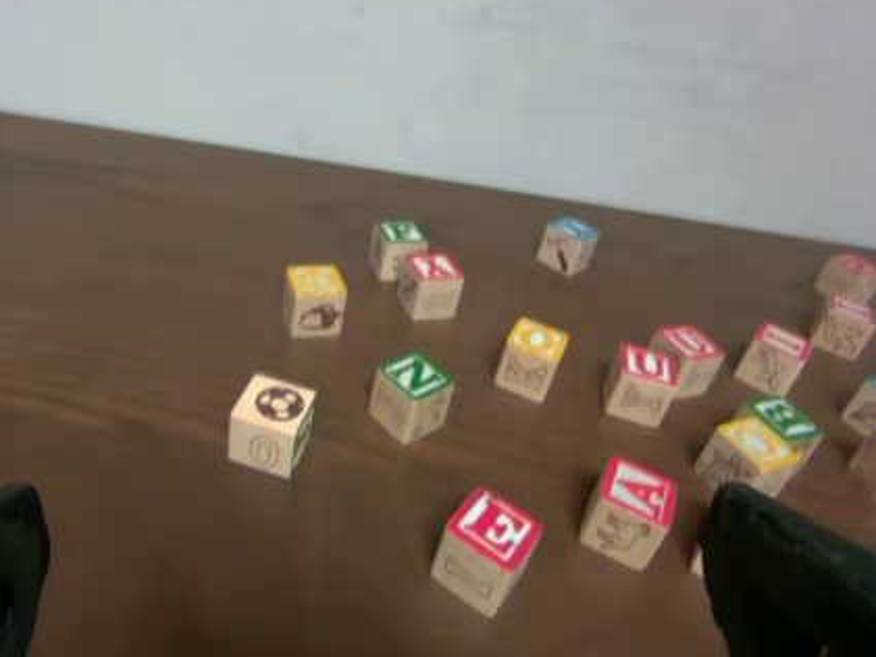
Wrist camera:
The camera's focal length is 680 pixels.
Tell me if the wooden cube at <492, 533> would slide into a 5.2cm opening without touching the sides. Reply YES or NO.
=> YES
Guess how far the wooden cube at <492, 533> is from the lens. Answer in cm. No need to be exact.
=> 26
